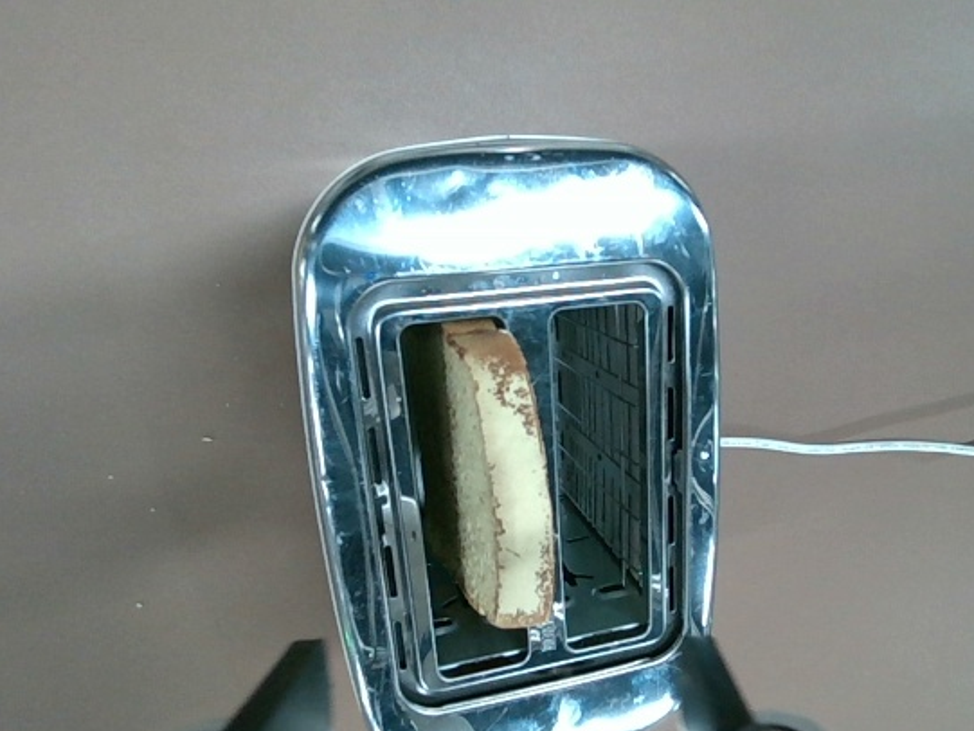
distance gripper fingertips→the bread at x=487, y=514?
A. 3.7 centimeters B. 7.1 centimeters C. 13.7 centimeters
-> B
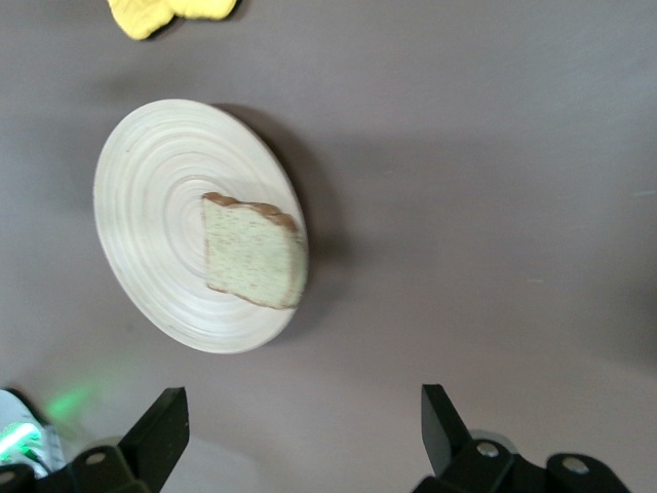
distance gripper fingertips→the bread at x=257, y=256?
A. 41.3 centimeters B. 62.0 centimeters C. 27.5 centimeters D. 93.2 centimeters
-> C
